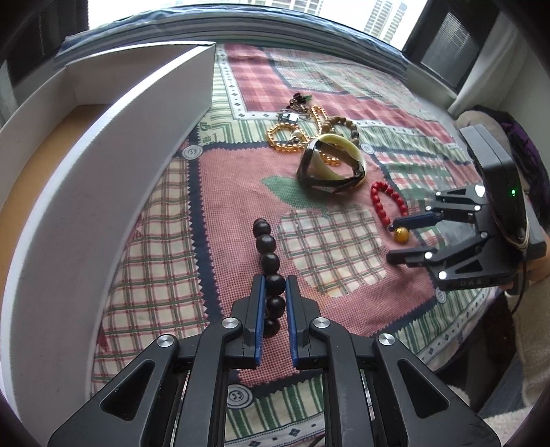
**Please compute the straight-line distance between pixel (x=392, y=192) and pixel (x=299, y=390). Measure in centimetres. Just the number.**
24.8

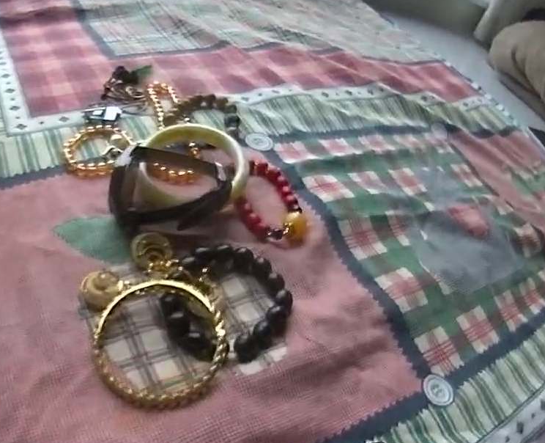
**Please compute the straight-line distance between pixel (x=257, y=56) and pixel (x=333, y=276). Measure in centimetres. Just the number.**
30.6

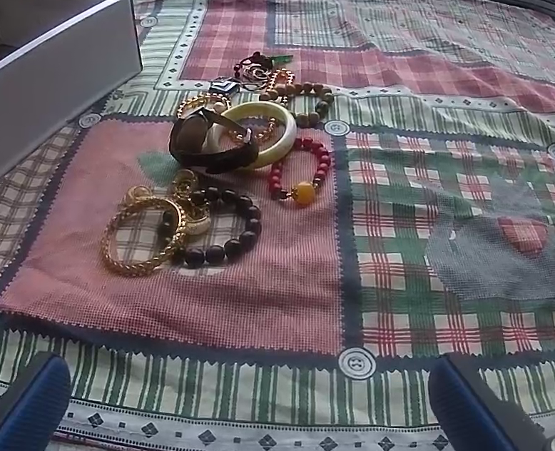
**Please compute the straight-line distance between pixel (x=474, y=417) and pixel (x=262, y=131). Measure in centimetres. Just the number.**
34.1

